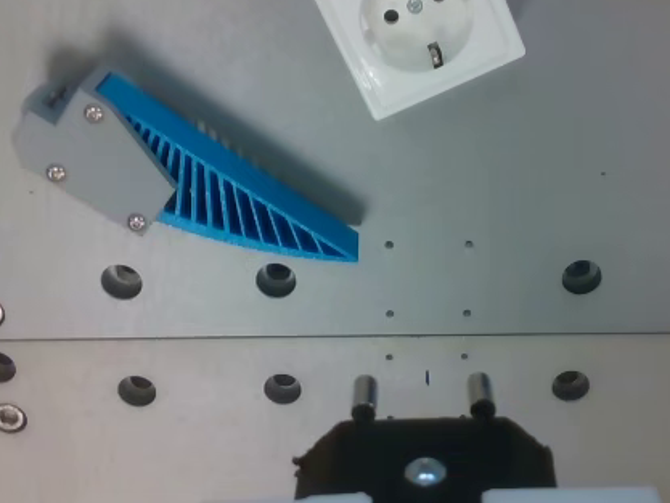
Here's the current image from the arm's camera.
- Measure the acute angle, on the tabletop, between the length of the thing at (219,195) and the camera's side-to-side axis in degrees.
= 35
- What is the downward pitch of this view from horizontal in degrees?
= 62
